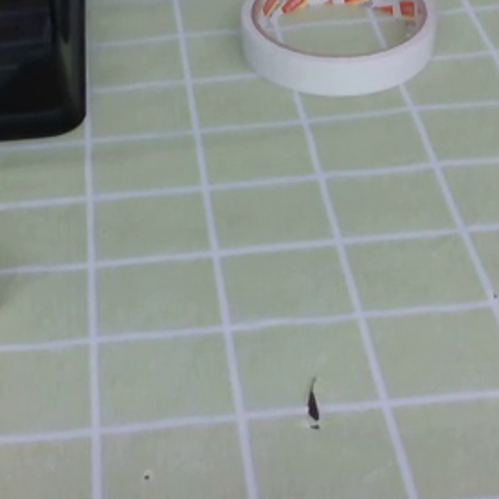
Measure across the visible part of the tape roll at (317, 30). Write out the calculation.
Real span ≈ 8.9 cm
Edges: (242, 30), (435, 30)
Span in the image = 435 − 242 = 193 px
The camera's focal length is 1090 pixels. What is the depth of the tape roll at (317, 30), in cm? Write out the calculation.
Distance = focal length × real span / span in the image = 1090 × 8.9 / 193 = 50.3 cm
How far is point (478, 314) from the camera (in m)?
0.398
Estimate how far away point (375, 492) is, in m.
0.344
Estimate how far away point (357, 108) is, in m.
0.493
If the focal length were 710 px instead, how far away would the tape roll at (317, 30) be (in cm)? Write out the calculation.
Distance = focal length × real span / span in the image = 710 × 8.9 / 193 = 32.7 cm
